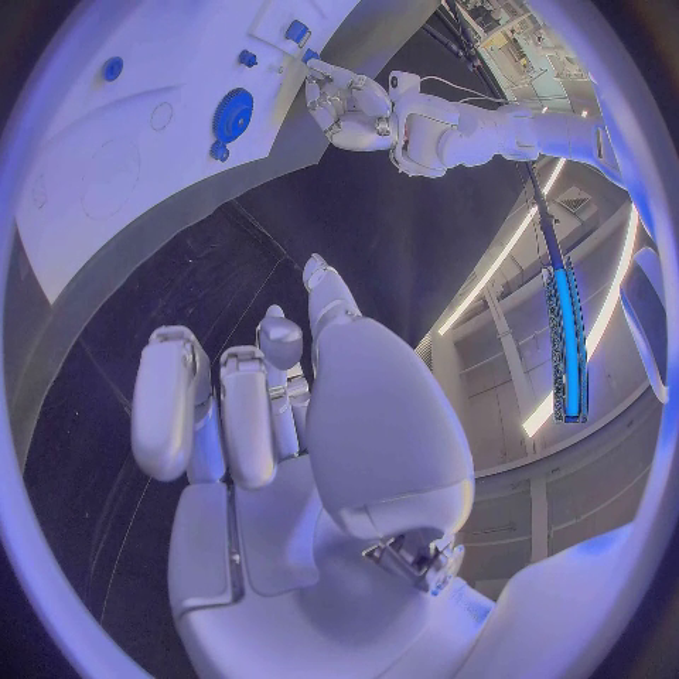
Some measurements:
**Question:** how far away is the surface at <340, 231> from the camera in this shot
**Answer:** 99.9 cm

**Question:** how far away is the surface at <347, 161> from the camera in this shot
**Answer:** 80.4 cm

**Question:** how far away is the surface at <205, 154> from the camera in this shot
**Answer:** 17.1 cm

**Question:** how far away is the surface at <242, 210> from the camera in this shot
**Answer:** 84.0 cm

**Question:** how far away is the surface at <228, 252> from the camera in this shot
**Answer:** 77.9 cm

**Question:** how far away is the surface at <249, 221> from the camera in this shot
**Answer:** 86.4 cm

